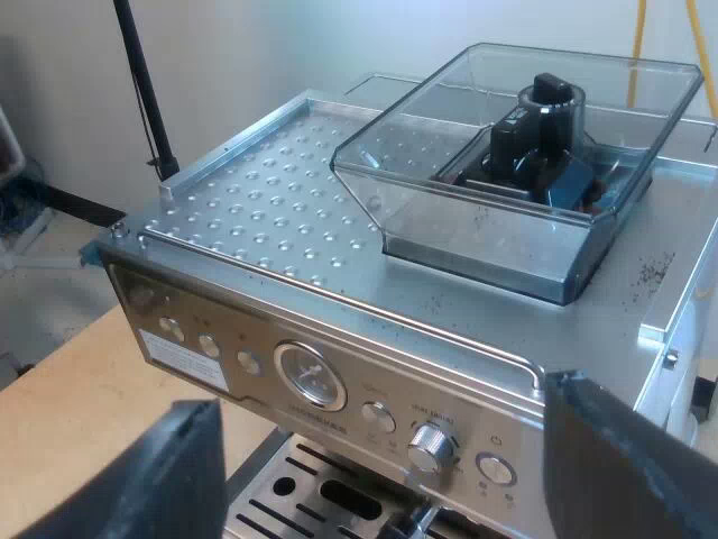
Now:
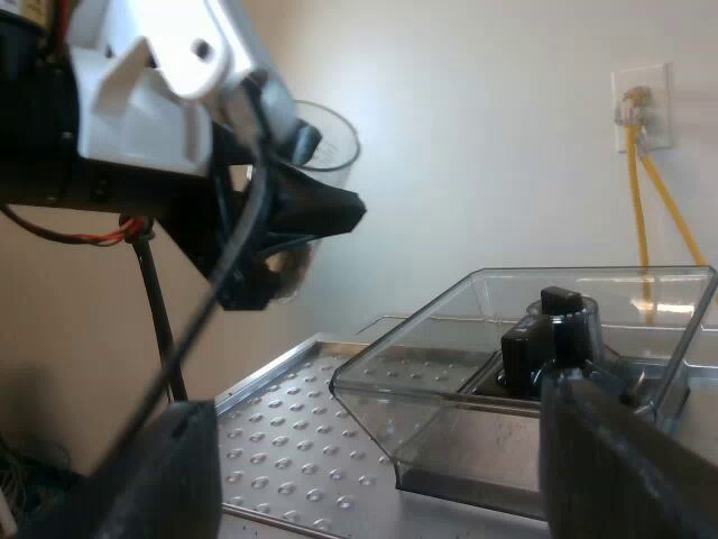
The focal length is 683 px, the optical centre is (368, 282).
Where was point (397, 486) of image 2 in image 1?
[383, 251]
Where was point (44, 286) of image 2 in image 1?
out of view
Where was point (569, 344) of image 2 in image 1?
[552, 130]
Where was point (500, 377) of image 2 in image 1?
[485, 162]
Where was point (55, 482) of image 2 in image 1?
[30, 193]
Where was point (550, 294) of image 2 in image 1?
[542, 82]
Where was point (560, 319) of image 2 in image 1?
[548, 109]
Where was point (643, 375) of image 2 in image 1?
[615, 166]
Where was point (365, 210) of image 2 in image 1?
out of view
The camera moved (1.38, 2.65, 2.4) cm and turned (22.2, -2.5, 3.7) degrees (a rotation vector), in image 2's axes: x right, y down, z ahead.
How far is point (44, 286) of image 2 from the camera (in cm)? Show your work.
In image 1: out of view, so can't triangulate
Depth by eye ≈ 215.9 cm
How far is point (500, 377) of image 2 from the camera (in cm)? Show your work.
In image 1: (485, 162)
Lens distortion: small
With the camera's turn undone = (485, 162) rotated by (-22.2, 2.5, -3.7) degrees = (518, 422)
Parallax in y = 422 − 377 = 45 px
Pixels from centre = 422 − 282 = 140 px
Depth = (focal length × move down − pixels from centre × move ahead) / parallax = (683 × 2.65 − 140 × 2.4) / 45 = (1809.95 − 336) / 45 = 1473.95 / 45 = 32.8 cm
